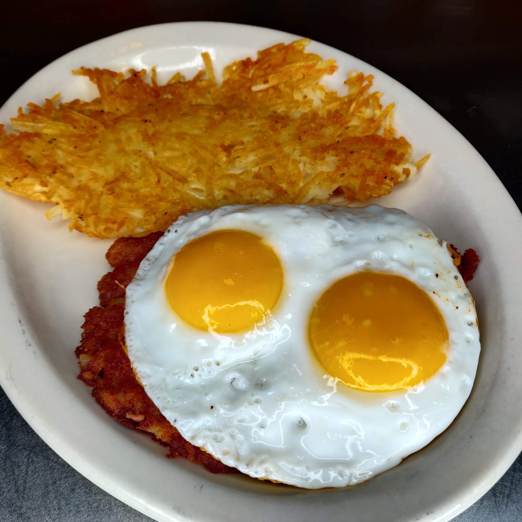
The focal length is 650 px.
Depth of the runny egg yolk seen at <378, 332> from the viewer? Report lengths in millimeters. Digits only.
194
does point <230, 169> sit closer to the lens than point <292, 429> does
No.
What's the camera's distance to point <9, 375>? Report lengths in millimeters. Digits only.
203
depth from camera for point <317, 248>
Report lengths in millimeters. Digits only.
215
